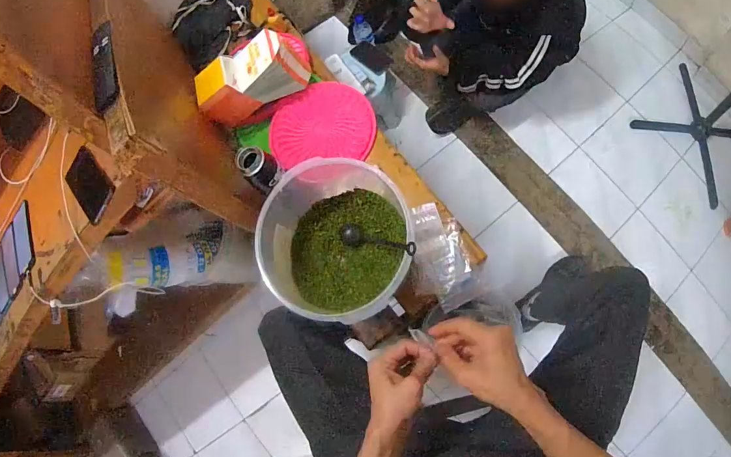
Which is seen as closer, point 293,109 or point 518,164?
point 293,109

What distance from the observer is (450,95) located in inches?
47.21

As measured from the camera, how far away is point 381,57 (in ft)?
4.59

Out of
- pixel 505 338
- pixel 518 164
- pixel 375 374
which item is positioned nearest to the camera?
pixel 505 338

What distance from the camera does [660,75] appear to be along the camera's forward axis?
1214mm

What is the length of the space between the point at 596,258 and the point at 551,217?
204mm

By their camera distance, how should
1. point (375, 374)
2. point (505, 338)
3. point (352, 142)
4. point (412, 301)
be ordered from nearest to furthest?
point (505, 338) < point (375, 374) < point (412, 301) < point (352, 142)

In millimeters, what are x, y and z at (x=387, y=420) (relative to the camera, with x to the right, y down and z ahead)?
(16, 217, 417)

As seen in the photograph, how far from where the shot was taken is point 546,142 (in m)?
1.29

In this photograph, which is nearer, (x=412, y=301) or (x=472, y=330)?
(x=472, y=330)

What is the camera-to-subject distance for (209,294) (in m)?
1.21

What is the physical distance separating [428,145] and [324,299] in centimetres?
83.7

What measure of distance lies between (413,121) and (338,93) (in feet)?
1.93

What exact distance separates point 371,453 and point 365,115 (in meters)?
0.69

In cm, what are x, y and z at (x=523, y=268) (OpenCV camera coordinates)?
(46.2, 12.6, 112.4)

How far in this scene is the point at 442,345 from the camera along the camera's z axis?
46.1 centimetres

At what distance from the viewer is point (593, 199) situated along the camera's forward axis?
117.8cm

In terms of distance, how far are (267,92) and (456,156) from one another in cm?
71.6

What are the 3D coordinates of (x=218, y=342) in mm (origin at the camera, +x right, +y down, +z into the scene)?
(-502, 384, 1250)

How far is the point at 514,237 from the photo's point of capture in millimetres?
1188

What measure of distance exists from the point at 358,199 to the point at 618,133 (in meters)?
1.10

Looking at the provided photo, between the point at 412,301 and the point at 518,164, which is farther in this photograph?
the point at 518,164

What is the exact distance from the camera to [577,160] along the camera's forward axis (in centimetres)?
123.7
